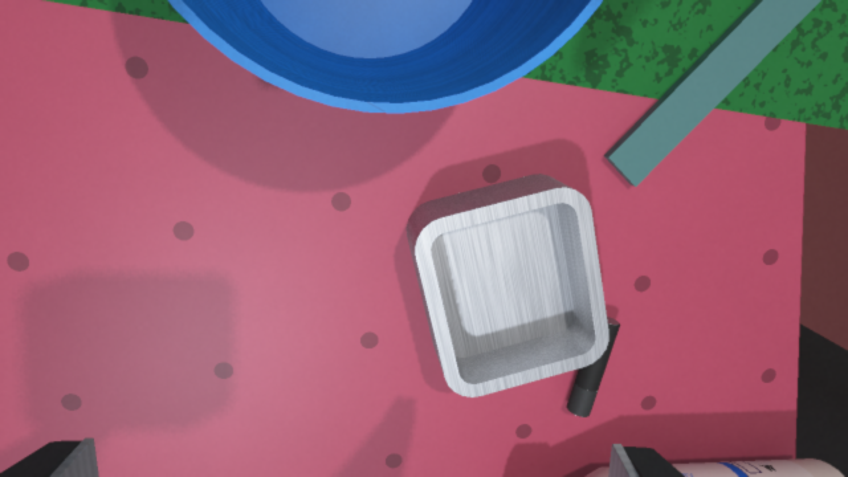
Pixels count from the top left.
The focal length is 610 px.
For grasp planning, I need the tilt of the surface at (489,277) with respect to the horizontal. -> 0°
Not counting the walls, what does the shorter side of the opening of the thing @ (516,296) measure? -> 0.054 metres
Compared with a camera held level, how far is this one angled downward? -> 72°
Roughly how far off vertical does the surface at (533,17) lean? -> 4°
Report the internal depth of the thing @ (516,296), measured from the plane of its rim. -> 0.022 metres
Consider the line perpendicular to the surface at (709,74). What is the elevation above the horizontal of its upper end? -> 90°
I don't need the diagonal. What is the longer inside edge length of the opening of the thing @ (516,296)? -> 0.062 metres
